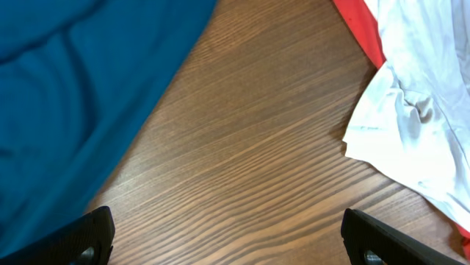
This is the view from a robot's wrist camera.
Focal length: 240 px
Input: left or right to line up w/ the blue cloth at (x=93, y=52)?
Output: left
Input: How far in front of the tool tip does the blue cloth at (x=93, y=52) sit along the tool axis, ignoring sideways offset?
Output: 9.7 in
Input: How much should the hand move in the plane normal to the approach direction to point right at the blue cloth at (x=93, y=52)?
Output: left: 7.1 in; up: 1.5 in
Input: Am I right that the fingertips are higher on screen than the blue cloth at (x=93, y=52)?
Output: no
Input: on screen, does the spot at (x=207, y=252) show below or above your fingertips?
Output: below
